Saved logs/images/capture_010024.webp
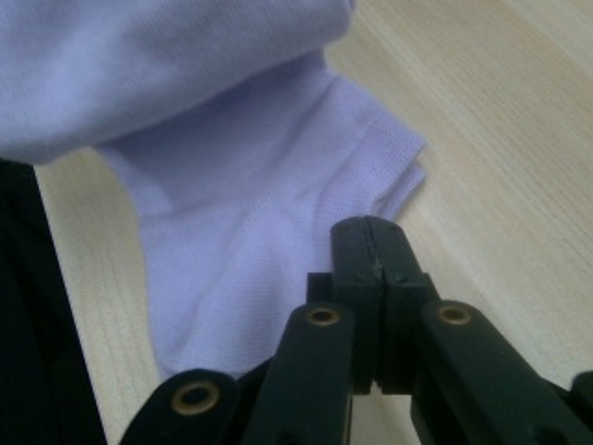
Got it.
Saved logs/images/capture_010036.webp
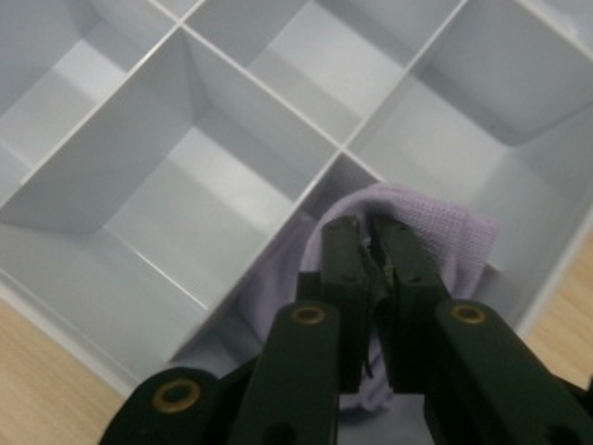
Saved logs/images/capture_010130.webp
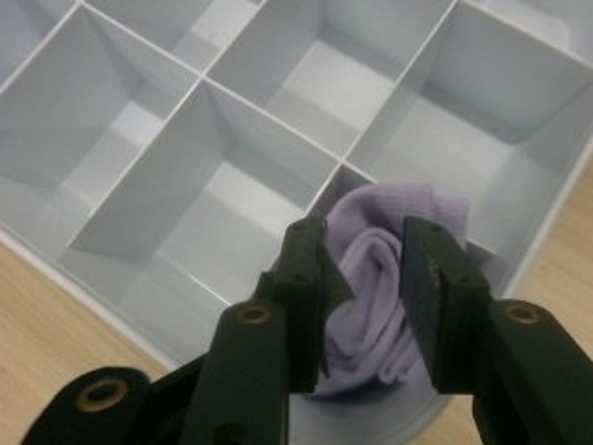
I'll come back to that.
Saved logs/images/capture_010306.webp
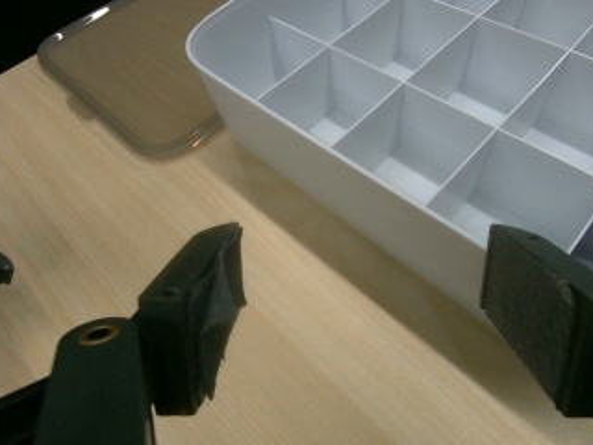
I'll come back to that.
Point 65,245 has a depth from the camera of 28 centimetres.
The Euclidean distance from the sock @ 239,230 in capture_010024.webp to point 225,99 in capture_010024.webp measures 5 centimetres.
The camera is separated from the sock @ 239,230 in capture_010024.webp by 13 centimetres.
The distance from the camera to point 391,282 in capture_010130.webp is 11 centimetres.
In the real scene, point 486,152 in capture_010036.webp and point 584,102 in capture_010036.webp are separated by 4 centimetres, point to point.
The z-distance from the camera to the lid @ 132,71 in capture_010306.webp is 38 centimetres.
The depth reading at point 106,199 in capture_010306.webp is 30 centimetres.
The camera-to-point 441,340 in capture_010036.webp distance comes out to 6 centimetres.
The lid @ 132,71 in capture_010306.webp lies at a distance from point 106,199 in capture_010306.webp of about 14 centimetres.
